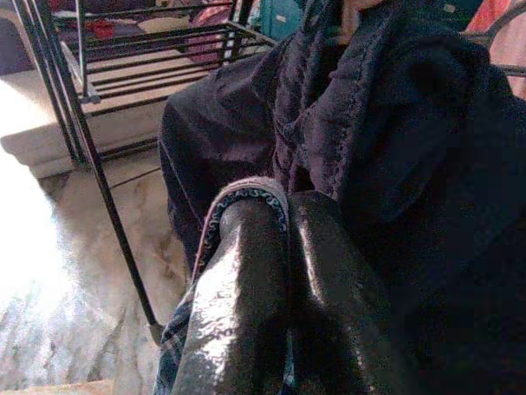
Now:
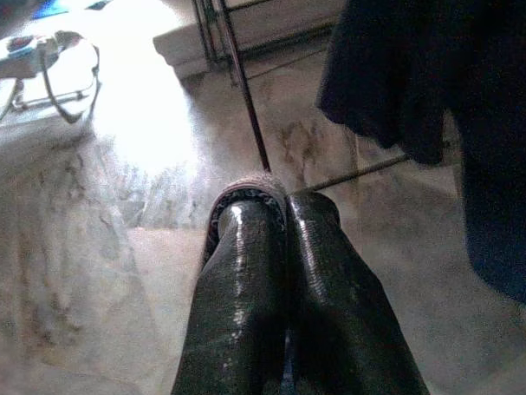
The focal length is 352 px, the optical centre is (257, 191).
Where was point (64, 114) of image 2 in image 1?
out of view
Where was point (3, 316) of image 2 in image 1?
out of view
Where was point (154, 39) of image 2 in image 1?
[4, 138]
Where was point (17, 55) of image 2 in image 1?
out of view
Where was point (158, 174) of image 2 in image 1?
[1, 307]
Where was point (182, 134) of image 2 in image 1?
[38, 250]
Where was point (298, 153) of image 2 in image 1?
[179, 266]
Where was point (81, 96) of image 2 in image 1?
out of view
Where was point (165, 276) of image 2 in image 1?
out of view
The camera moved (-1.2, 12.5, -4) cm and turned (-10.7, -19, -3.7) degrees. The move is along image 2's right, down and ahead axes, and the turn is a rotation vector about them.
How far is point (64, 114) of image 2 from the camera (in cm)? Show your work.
In image 1: out of view, so can't triangulate
Depth: about 123.6 cm
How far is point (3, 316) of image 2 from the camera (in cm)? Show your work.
In image 1: out of view, so can't triangulate
Depth: about 85.7 cm
